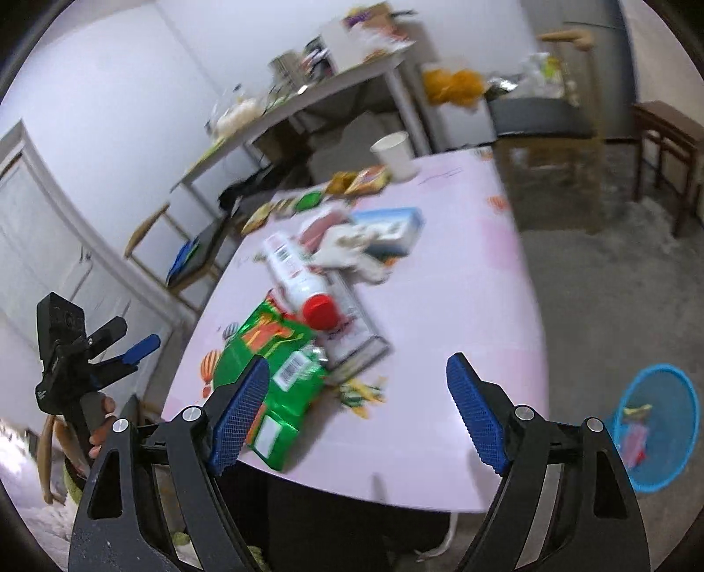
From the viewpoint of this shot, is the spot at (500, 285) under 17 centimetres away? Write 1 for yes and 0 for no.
0

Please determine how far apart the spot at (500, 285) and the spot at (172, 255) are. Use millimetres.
The spot at (500, 285) and the spot at (172, 255) are 1826 millimetres apart.

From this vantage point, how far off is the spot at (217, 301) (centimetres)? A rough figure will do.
In this image, the depth of the spot at (217, 301) is roughly 52 centimetres.

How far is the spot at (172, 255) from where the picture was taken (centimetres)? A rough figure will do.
From the viewpoint of this photo, the spot at (172, 255) is 145 centimetres away.

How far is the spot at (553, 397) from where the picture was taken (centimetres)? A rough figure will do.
The depth of the spot at (553, 397) is 51 centimetres.

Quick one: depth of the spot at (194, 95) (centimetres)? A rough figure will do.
Along the camera's viewing axis, the spot at (194, 95) is 146 centimetres out.

